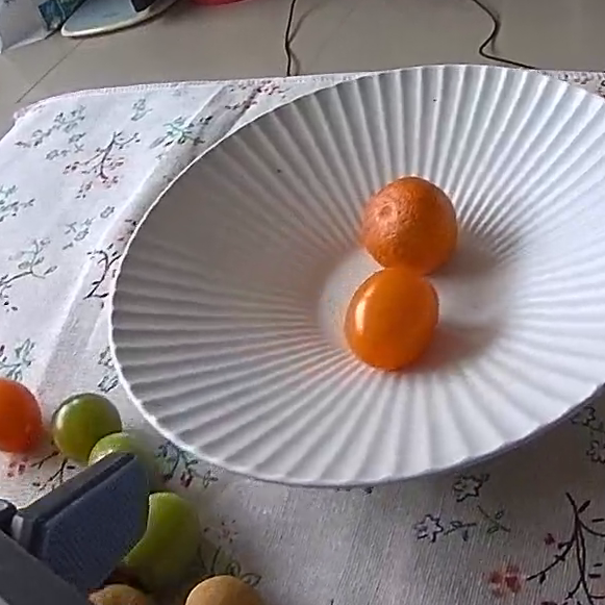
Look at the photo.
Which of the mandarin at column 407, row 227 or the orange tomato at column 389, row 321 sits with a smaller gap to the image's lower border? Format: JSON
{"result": "the orange tomato"}

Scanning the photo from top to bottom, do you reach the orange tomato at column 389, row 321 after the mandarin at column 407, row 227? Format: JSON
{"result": "yes"}

